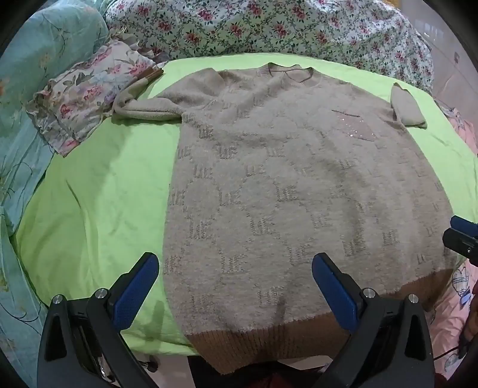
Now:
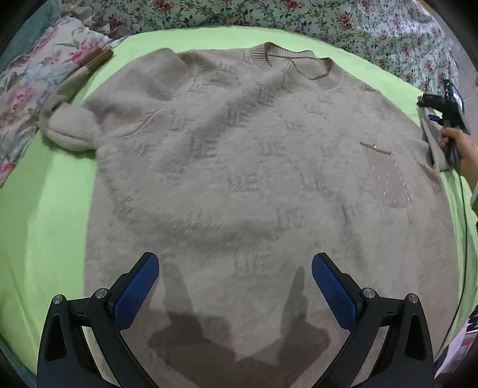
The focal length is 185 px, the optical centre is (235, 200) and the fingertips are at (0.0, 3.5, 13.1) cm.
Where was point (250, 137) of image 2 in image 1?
[267, 109]
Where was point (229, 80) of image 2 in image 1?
[250, 86]
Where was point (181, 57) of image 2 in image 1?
[219, 74]
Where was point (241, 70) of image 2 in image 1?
[256, 80]
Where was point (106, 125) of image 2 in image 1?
[182, 105]
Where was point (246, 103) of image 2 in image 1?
[262, 94]
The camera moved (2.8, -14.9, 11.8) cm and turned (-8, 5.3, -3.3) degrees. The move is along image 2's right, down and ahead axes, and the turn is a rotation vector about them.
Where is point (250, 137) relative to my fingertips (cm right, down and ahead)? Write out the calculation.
Same point in image 1: (267, 109)
Lens distortion: too large to triangulate
Depth ≈ 17.7 cm
Right of the camera ≈ 1.4 cm
Down from the camera ≈ -6.3 cm
Offset = (right, down, depth) - fingertips = (1.4, -6.3, 17.7) - (0.0, 3.5, 13.1) = (1.4, -9.8, 4.6) cm
Would closing now pinch that exact spot? no
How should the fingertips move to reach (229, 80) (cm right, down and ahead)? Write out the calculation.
Same point in image 1: (250, 86)
Lens distortion: too large to triangulate
Depth ≈ 20.2 cm
Right of the camera ≈ -0.8 cm
Down from the camera ≈ -15.5 cm
Offset = (right, down, depth) - fingertips = (-0.8, -15.5, 20.2) - (0.0, 3.5, 13.1) = (-0.8, -19.0, 7.1) cm
Would closing now pinch that exact spot? no
